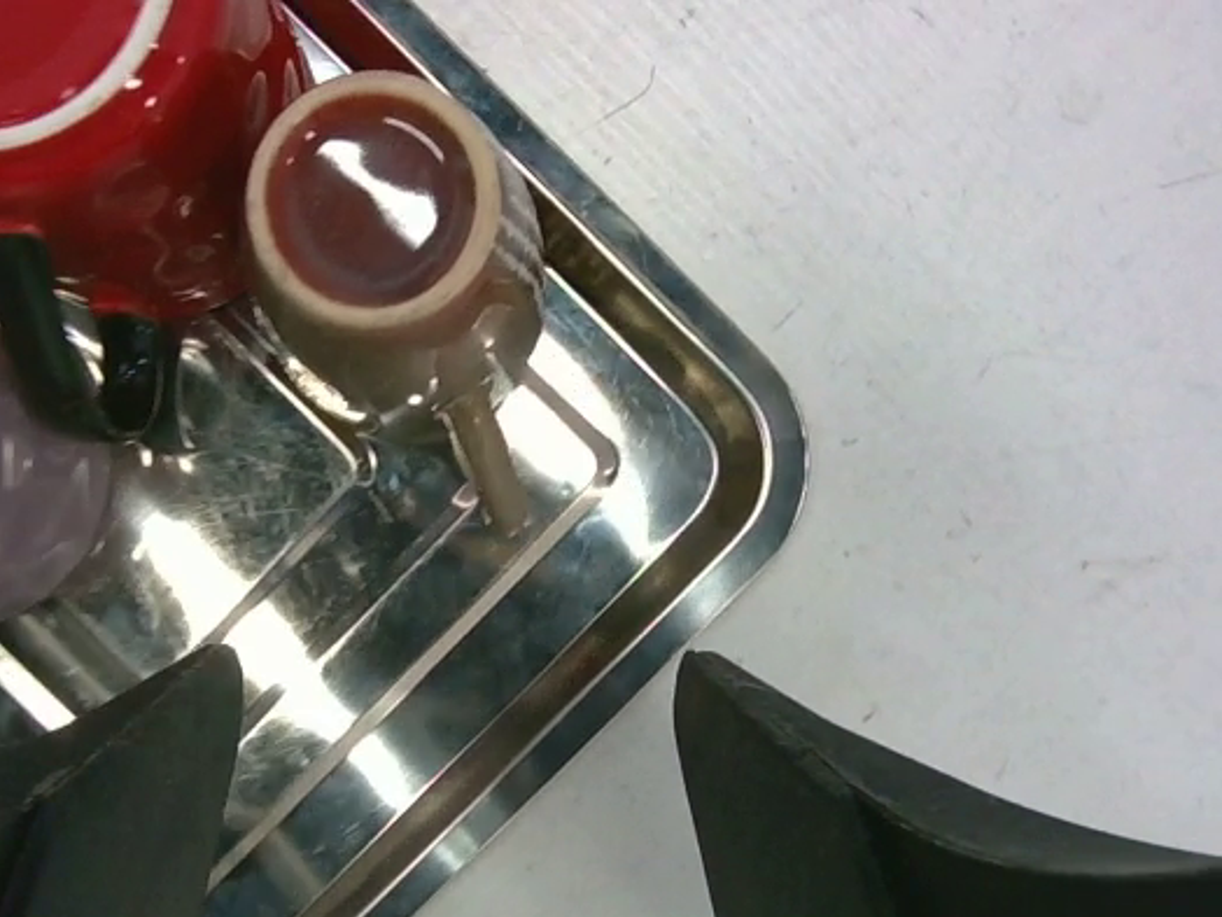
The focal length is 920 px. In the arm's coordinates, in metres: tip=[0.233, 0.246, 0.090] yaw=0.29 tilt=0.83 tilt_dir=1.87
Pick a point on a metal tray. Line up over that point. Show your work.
Metal tray: at (714, 535)
Spot straight below the gripper: (465, 617)
Offset right in the picture ≈ 0.063 m
Offset up in the picture ≈ 0.021 m
Picture right, in the arm's axes = (cos(yaw), sin(yaw)) = (cos(0.29), sin(0.29)) = (0.958, 0.286)
Picture up, in the arm's axes = (-sin(yaw), cos(yaw)) = (-0.286, 0.958)
Move = offset right * picture right + offset up * picture up = 0.063 * (0.958, 0.286) + 0.021 * (-0.286, 0.958) = (0.054, 0.038) m
Target = tip + move = (0.233, 0.246) + (0.054, 0.038) = (0.287, 0.284) m
Length of the move = sqrt(0.054^2 + 0.038^2) = 0.066 m
Lined up to begin with (within 0.02 m)? 0.066 >= 0.02, so no
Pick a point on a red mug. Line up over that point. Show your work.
Red mug: at (17, 92)
Spot straight below the gripper: (465, 617)
Offset right in the picture ≈ -0.072 m
Offset up in the picture ≈ 0.095 m
Picture right, in the arm's axes = (cos(yaw), sin(yaw)) = (cos(0.29), sin(0.29)) = (0.958, 0.286)
Picture up, in the arm's axes = (-sin(yaw), cos(yaw)) = (-0.286, 0.958)
Move = offset right * picture right + offset up * picture up = -0.072 * (0.958, 0.286) + 0.095 * (-0.286, 0.958) = (-0.096, 0.070) m
Target = tip + move = (0.233, 0.246) + (-0.096, 0.070) = (0.137, 0.316) m
Length of the move = sqrt((-0.096)^2 + 0.070^2) = 0.119 m
Lined up to begin with (within 0.02 m)? 0.119 >= 0.02, so no
